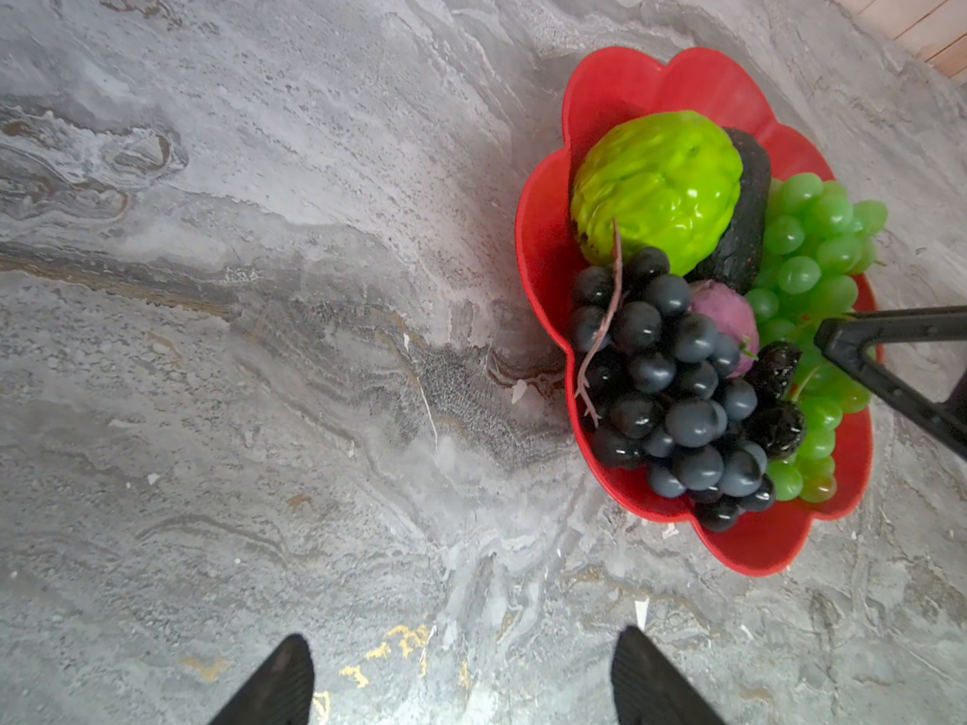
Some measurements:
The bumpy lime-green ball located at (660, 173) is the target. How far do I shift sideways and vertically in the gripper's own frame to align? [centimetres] Move the gripper 8.8 cm to the right and 8.5 cm up.
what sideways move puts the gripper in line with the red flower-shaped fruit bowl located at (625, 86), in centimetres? Estimate: 8.6 cm to the right.
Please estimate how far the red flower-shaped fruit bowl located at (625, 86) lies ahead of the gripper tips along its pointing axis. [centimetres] It's 20.3 cm.
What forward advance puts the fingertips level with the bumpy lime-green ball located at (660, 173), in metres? Still 0.148 m.
